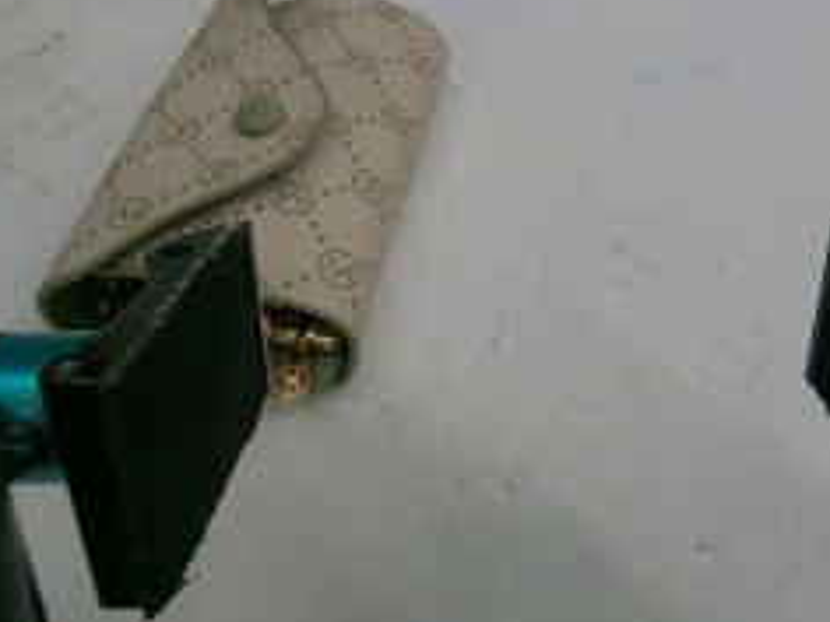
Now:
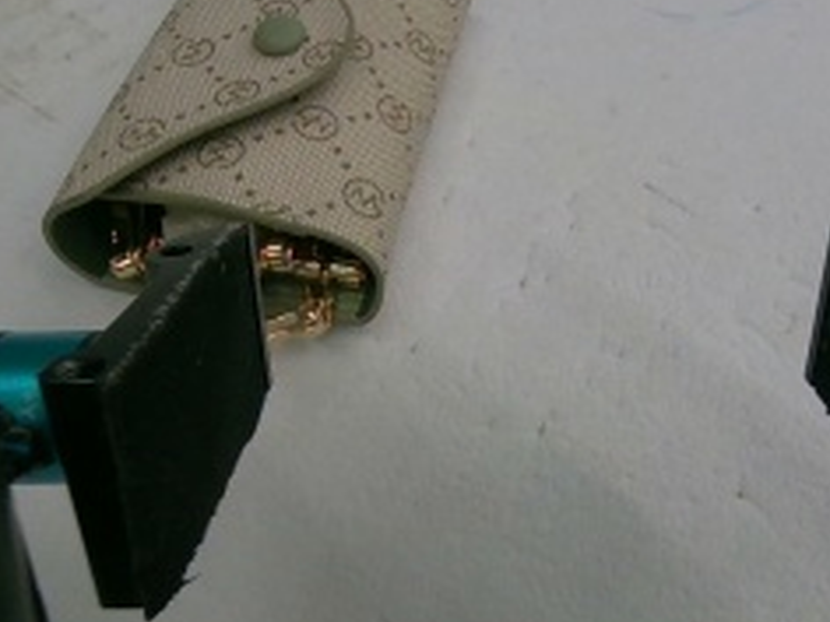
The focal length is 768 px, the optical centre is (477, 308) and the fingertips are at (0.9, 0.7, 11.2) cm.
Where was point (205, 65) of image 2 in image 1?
[190, 145]
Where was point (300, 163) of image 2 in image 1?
[278, 237]
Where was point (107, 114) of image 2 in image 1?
[98, 191]
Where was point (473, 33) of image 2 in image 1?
[448, 100]
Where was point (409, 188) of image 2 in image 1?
[384, 255]
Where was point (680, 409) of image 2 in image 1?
[642, 464]
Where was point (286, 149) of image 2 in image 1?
[266, 224]
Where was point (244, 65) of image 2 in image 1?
[226, 145]
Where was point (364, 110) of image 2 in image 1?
[338, 184]
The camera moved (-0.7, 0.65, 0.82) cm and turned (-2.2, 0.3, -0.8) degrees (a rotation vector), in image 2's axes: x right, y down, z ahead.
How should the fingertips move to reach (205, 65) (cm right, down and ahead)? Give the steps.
Same point in image 1: (190, 145)
Lens distortion: small
With the camera's turn undone = (190, 145) rotated by (2.2, -0.3, 0.8) degrees = (185, 109)
Parallax in y = 109 - 65 = 44 px
Pixels from centre = 109 - 308 = -199 px
Depth = (focal length * move down - pixels from centre * move ahead) / parallax = (768 * 0.65 - (-199) * 0.82) / 44 = (499.2 - (-163.18)) / 44 = 662.38 / 44 = 15.1 cm
Right of the camera = (x - centre x) * depth / focal length = (205 - 477) * 15.1 / 768 = -5.3 cm
Down from the camera = (y - centre y) * depth / focal length = (65 - 308) * 15.1 / 768 = -4.8 cm
From the fingertips = (right, down, depth) - fingertips = (-5.3, -4.8, 15.1) - (0.9, 0.7, 11.2) = (-6.2, -5.5, 3.9) cm
Would closing now pinch that exact spot? no
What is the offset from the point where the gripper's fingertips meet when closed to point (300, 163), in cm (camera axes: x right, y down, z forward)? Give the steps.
Same point in image 1: (278, 237)
Lens distortion: small
With the camera's turn undone = (278, 237) rotated by (2.2, -0.3, 0.8) degrees = (274, 204)
Parallax in y = 204 - 163 = 41 px
Pixels from centre = 204 - 308 = -104 px
Depth = (focal length * move down - pixels from centre * move ahead) / parallax = (768 * 0.65 - (-104) * 0.82) / 41 = (499.2 - (-85.28)) / 41 = 584.48 / 41 = 14.3 cm
Right of the camera = (x - centre x) * depth / focal length = (300 - 477) * 14.3 / 768 = -3.3 cm
Down from the camera = (y - centre y) * depth / focal length = (163 - 308) * 14.3 / 768 = -2.7 cm
From the fingertips = (right, down, depth) - fingertips = (-3.3, -2.7, 14.3) - (0.9, 0.7, 11.2) = (-4.2, -3.4, 3.1) cm
Would closing now pinch that exact spot? no
